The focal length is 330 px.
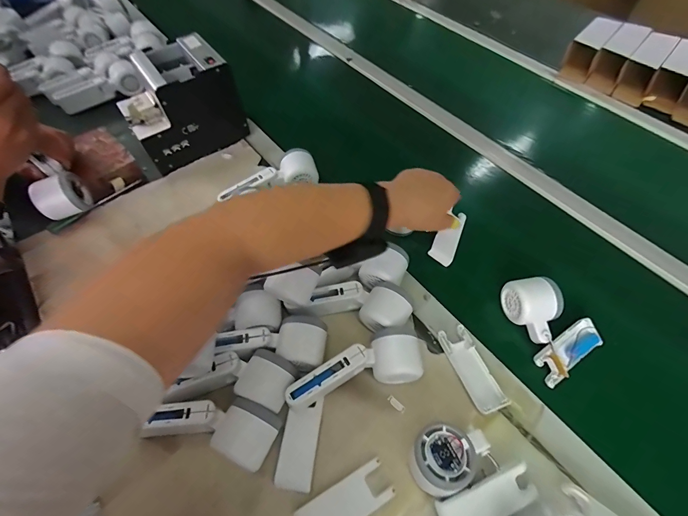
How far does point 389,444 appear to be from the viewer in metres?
0.373

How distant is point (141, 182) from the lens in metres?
0.579

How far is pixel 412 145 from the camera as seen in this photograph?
2.818 feet

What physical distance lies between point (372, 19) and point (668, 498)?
6.295ft

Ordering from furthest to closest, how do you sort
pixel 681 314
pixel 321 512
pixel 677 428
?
pixel 681 314
pixel 677 428
pixel 321 512

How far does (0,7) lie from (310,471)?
1.105m

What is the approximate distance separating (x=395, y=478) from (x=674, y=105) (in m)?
0.907

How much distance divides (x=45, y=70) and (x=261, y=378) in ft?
2.423

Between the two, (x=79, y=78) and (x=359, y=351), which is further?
(x=79, y=78)

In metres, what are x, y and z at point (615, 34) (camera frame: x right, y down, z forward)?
(0.620, -0.512, 0.759)

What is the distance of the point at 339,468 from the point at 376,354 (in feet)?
0.414

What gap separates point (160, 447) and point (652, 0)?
2511 mm

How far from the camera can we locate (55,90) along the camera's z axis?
62.4 centimetres

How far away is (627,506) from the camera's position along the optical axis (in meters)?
0.348

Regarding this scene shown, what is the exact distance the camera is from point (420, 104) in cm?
72.9

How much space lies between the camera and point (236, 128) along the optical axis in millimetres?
608

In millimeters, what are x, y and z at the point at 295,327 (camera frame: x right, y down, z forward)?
(-59, 83, 400)

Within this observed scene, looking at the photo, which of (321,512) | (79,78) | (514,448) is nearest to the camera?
(321,512)

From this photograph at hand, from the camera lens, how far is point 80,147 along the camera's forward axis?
0.551 metres

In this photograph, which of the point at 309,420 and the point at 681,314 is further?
the point at 681,314

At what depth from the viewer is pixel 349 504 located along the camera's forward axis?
1.101ft

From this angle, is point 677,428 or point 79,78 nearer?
point 677,428

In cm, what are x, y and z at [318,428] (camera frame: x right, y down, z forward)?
(-2.9, 19.4, 37.7)
